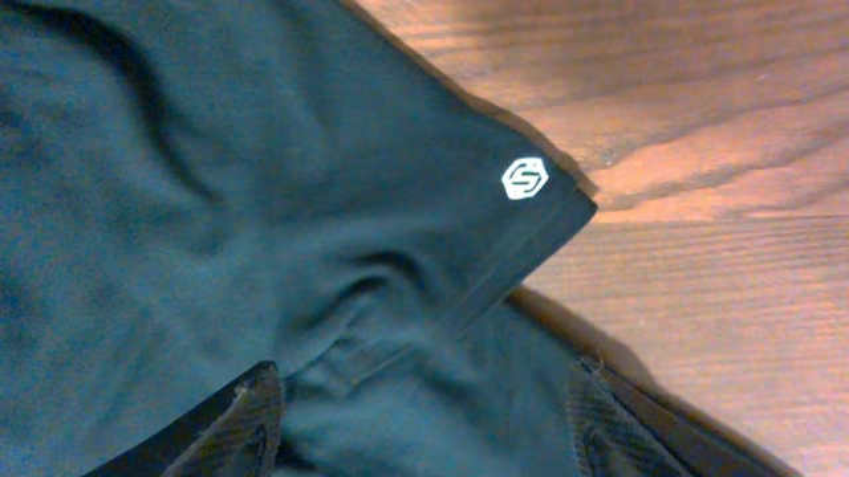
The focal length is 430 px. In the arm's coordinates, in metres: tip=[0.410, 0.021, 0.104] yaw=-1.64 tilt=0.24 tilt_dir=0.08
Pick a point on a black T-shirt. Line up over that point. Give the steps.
Black T-shirt: at (260, 191)
Spot straight below the gripper: (430, 266)
Error right in the picture ≈ -0.079 m
Error up in the picture ≈ 0.035 m
Picture right, in the arm's axes = (cos(yaw), sin(yaw)) = (cos(-1.64), sin(-1.64)) = (-0.069, -0.998)
Picture up, in the arm's axes = (-sin(yaw), cos(yaw)) = (0.998, -0.069)
Move = error right × picture right + error up × picture up = -0.079 × (-0.069, -0.998) + 0.035 × (0.998, -0.069) = (0.040, 0.076) m
Target = tip + move = (0.410, 0.021) + (0.040, 0.076) = (0.450, 0.097) m
Length of the move = √(0.040² + 0.076²) = 0.086 m
Lined up before moving (within 0.02 m)? 0.086 ≥ 0.02, so no
